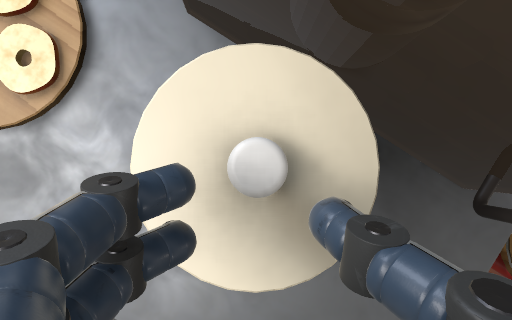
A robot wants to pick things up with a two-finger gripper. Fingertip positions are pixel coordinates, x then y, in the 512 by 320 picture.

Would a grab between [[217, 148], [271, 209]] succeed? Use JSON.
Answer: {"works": true}

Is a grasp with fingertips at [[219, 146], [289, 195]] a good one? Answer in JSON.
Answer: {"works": true}

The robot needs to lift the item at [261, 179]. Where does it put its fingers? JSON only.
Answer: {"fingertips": [[244, 215], [270, 119]]}

